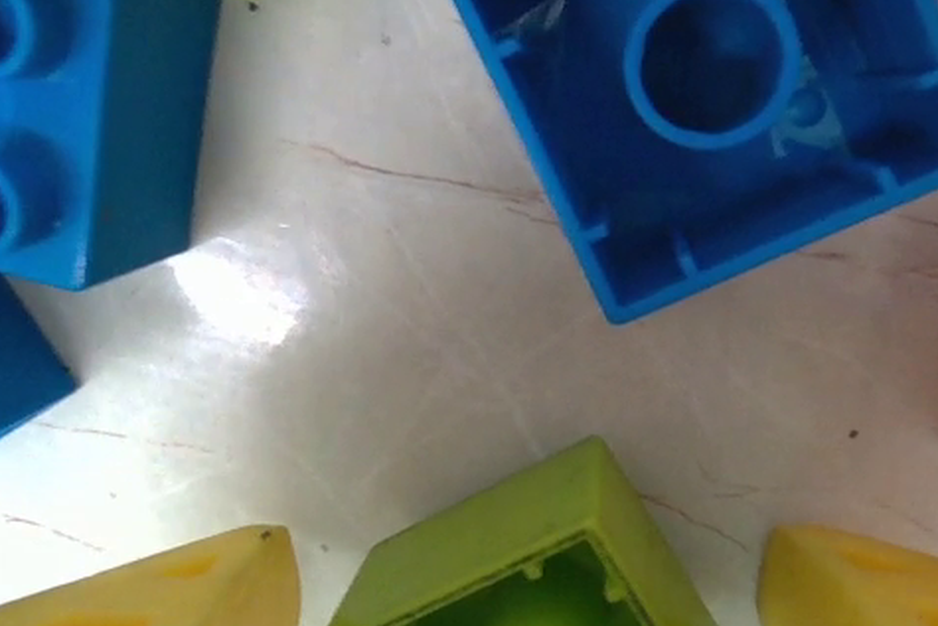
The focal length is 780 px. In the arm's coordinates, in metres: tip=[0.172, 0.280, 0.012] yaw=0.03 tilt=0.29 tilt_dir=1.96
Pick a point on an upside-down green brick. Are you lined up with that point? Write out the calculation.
Upside-down green brick: pixel (528, 625)
Where the gripper would land: (530, 563)
Error right in the image ≈ 0.001 m
Error up in the image ≈ 0.003 m
Image right, in the arm's axes = (cos(yaw), sin(yaw)) = (cos(0.03), sin(0.03)) = (1.000, 0.030)
Image up, in the arm's axes = (-sin(yaw), cos(yaw)) = (-0.030, 1.000)
Move = error right × image right + error up × image up = 0.001 × (1.000, 0.030) + 0.003 × (-0.030, 1.000) = (0.001, 0.003) m
New position = tip + move = (0.172, 0.280) + (0.001, 0.003) = (0.173, 0.283) m
Distance to move = √(0.001² + 0.003²) = 0.003 m
Lined up (within 0.02 m)? 0.003 < 0.02, so yes
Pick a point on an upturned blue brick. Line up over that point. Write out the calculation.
Upturned blue brick: pixel (715, 52)
Where the gripper would land: (530, 563)
Error right in the image ≈ 0.019 m
Error up in the image ≈ 0.057 m
Image right, in the arm's axes = (cos(yaw), sin(yaw)) = (cos(0.03), sin(0.03)) = (1.000, 0.030)
Image up, in the arm's axes = (-sin(yaw), cos(yaw)) = (-0.030, 1.000)
Move = error right × image right + error up × image up = 0.019 × (1.000, 0.030) + 0.057 × (-0.030, 1.000) = (0.017, 0.058) m
New position = tip + move = (0.172, 0.280) + (0.017, 0.058) = (0.189, 0.338) m
Distance to move = √(0.017² + 0.058²) = 0.060 m
Lined up to begin with (within 0.02 m)? 0.060 ≥ 0.02, so no
